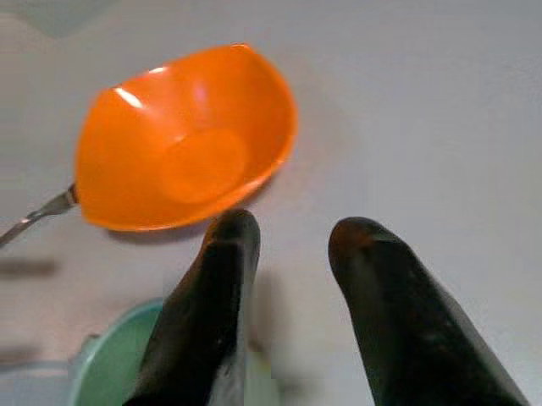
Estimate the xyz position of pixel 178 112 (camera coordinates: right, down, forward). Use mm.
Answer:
(-87, -83, 324)

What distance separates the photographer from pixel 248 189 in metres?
0.221

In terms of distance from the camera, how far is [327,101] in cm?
32.4

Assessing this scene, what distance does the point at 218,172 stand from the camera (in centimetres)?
30.5

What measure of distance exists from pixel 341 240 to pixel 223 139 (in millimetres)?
242

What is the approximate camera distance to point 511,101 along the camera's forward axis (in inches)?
11.21

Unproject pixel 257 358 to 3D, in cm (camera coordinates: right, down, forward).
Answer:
(-0.8, 10.0, 21.5)

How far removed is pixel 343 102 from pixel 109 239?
24.0 centimetres

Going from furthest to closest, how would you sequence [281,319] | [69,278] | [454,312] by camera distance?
[69,278]
[281,319]
[454,312]

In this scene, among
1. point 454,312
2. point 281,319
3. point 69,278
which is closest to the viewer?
point 454,312

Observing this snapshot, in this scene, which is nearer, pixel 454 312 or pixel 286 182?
pixel 454 312

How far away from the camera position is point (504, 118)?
27.6 cm

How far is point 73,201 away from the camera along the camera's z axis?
0.317 metres

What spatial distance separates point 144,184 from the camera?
1.007 feet

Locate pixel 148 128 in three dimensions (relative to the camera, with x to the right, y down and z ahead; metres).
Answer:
(-0.115, -0.067, 0.322)

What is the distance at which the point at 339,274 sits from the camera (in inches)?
3.74

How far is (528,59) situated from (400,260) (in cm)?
34.2

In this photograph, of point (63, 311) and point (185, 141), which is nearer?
point (63, 311)

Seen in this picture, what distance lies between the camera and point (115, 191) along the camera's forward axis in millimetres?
289

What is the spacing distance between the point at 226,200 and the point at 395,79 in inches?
8.47

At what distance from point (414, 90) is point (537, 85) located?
0.315 ft

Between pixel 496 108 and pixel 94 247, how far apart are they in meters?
0.355

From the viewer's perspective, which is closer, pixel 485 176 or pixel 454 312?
pixel 454 312
